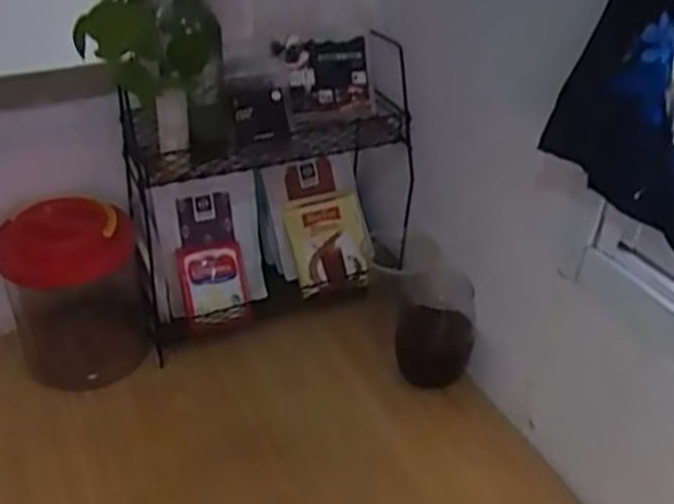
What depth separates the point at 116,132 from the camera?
805 mm

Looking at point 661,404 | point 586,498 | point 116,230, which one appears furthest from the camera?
point 116,230

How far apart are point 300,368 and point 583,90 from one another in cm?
42.2

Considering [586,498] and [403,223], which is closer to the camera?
[586,498]

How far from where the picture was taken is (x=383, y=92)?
876 mm

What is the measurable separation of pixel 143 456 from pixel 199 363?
140 millimetres

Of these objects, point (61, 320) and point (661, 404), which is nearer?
point (661, 404)

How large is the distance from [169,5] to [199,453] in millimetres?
442

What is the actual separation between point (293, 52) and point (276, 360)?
0.346 meters

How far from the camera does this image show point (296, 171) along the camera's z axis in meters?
0.910

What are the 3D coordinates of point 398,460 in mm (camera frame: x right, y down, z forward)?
(61, 206, 732)

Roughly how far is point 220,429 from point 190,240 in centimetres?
23.6

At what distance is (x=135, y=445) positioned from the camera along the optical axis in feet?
2.411

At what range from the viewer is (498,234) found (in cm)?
84.6

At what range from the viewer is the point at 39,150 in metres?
0.772

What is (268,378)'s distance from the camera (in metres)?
0.812

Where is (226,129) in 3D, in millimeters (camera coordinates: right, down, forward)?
(-122, -134, 819)

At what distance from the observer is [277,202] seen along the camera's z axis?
0.941m

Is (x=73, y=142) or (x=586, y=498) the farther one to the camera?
(x=73, y=142)

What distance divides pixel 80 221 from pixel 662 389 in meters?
0.568

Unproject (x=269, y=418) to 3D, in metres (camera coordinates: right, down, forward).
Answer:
(-0.070, 0.173, 0.763)

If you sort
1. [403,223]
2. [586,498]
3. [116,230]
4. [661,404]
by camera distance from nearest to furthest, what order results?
[661,404] < [586,498] < [116,230] < [403,223]

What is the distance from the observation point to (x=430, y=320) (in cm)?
78.9
